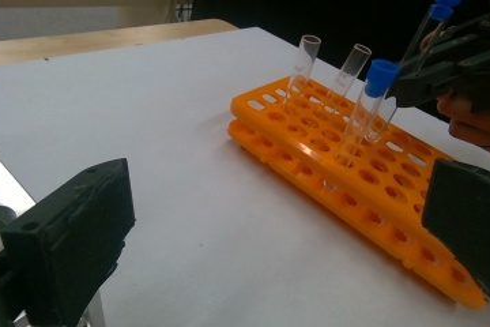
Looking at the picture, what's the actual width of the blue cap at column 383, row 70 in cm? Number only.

1.5

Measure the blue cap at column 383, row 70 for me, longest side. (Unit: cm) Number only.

2.4

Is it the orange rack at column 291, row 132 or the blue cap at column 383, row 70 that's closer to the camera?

blue cap

